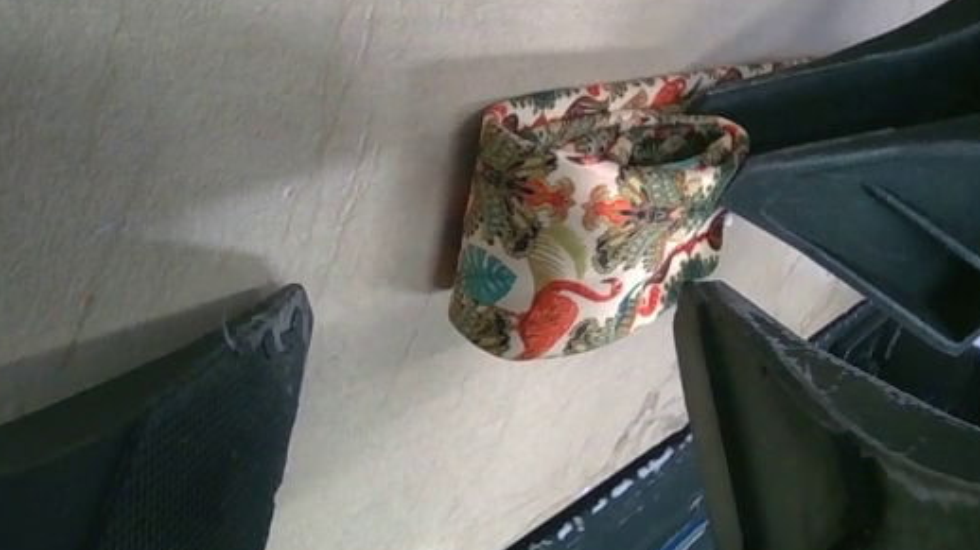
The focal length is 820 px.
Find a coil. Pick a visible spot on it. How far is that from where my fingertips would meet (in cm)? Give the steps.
Where the fingertips would meet: pixel (508, 300), depth ≈ 14.8 cm
Coil: pixel (589, 242), depth ≈ 16.3 cm
Ahead = object depth - fingertip depth = 16.3 - 14.8 = 1.5 cm
Right of the fingertips ≈ 1.5 cm
Down from the fingertips ≈ -0.9 cm
Total distance = √(ahead² + right² + down²) = √(1.5² + 1.5² + (-0.9)²) = 2.3 cm
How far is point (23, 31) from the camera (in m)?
0.104
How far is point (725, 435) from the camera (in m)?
0.129
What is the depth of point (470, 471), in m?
0.226
